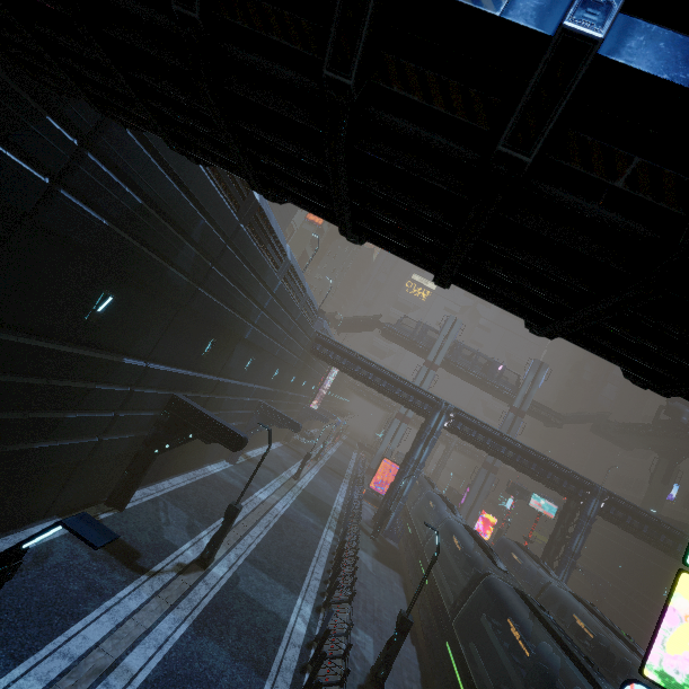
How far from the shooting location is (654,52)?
201 centimetres

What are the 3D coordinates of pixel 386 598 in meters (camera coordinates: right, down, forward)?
(2.27, 13.70, 19.54)

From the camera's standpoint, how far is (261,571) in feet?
51.6

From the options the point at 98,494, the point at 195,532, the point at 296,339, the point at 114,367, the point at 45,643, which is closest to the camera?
the point at 45,643

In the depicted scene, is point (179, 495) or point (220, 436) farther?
point (179, 495)

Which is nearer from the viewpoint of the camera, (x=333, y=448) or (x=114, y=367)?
(x=114, y=367)

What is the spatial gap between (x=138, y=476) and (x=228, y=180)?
1192cm

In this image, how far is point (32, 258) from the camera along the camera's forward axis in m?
7.56

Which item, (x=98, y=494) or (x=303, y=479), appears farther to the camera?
(x=303, y=479)

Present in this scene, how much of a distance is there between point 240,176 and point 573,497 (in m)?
34.6

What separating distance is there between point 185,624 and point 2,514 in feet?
20.0

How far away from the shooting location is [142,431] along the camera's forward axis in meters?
14.6

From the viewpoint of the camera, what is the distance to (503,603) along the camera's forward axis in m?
14.3

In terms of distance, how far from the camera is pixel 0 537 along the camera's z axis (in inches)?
413

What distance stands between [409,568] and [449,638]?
10.3 m

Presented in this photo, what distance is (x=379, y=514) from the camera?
30.5 metres

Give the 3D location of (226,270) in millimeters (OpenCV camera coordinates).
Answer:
(-4541, -2866, 13921)

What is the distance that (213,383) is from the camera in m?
18.0

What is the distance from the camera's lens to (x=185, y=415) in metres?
14.8

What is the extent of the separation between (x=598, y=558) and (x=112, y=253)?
56552 mm

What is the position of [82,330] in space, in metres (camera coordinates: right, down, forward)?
(-6.89, -0.36, 9.62)

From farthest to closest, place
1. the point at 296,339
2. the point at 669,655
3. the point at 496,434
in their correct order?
the point at 496,434, the point at 296,339, the point at 669,655

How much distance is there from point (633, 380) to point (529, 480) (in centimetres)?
7332
